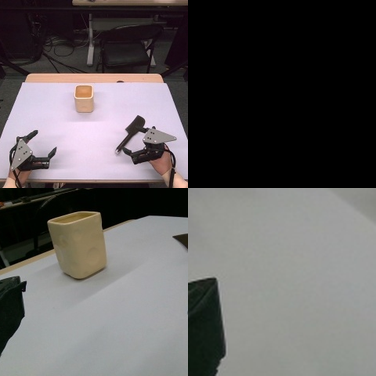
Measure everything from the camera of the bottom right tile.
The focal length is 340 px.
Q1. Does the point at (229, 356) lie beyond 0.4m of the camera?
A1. No.

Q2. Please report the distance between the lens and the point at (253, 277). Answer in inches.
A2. I'd say 10in.

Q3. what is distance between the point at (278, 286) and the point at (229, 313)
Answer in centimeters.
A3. I'd say 4cm.

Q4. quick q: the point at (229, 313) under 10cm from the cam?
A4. No.

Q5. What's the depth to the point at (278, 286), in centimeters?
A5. I'd estimate 26cm.

